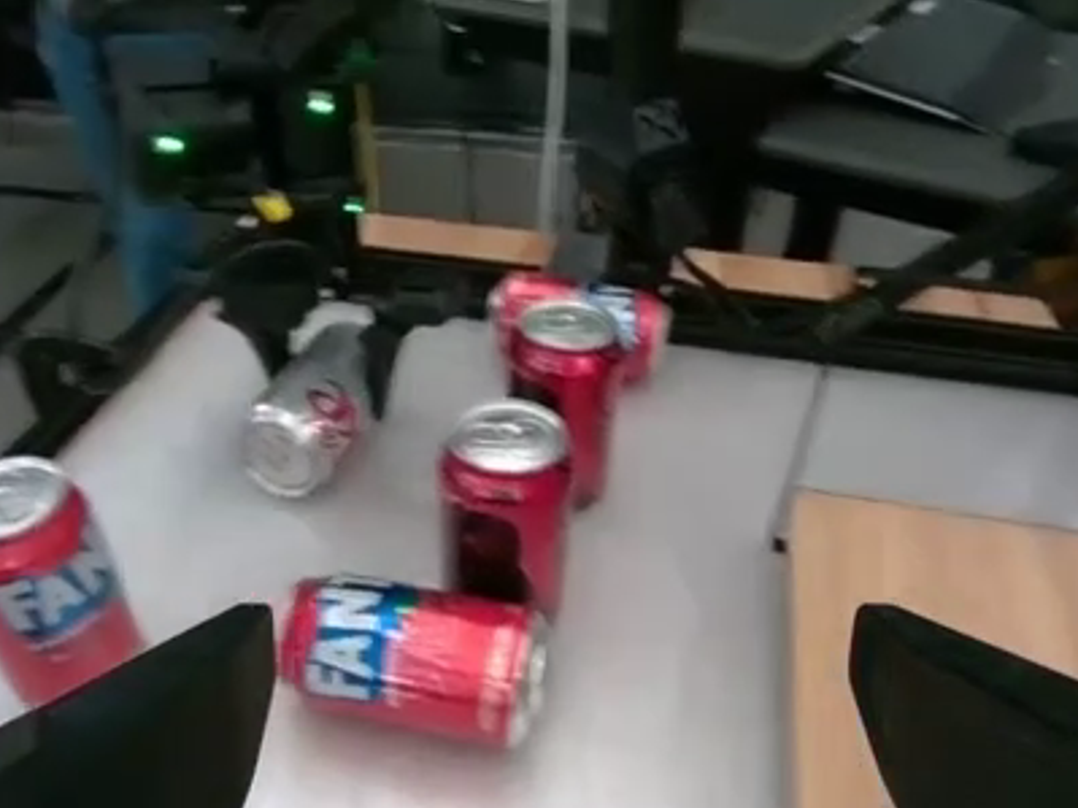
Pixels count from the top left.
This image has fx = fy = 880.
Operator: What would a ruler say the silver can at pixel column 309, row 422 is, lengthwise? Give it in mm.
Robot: about 103 mm
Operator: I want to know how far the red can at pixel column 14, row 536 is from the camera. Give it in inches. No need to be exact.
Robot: about 14 in
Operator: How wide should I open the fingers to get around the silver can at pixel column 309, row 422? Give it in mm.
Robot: about 62 mm
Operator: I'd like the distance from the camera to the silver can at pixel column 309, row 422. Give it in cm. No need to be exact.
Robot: about 52 cm
